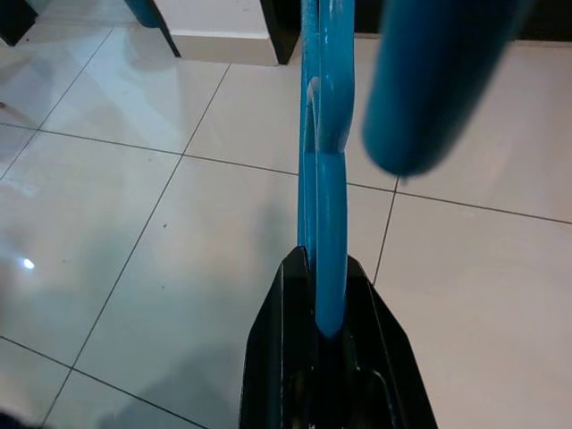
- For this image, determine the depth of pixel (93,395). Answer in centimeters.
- 79.0 cm from the camera.
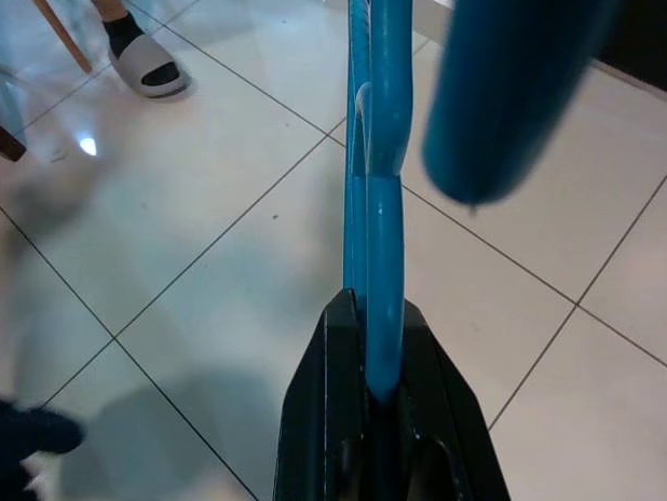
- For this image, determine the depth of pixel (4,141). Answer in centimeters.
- 94.2 cm from the camera.
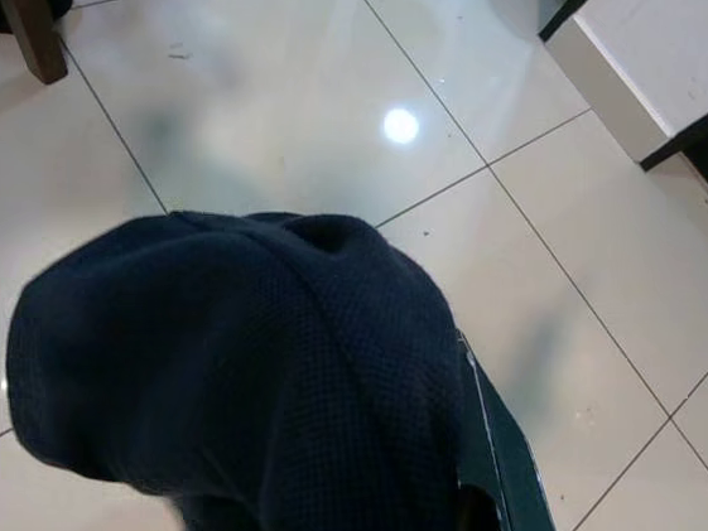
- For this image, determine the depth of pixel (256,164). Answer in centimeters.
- 89.0 cm from the camera.
